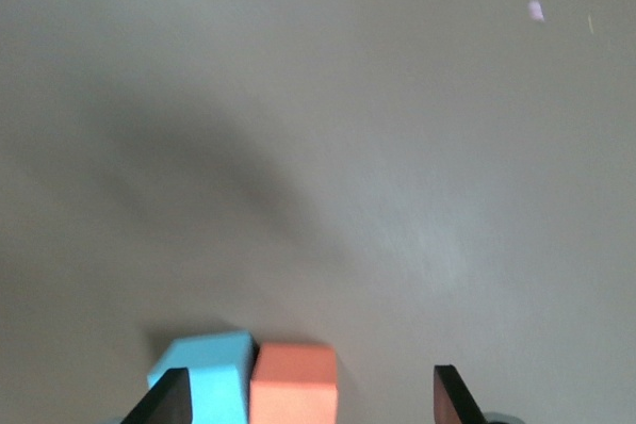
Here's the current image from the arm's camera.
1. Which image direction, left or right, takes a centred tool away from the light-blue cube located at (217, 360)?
Right
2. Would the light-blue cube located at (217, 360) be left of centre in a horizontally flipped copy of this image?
No
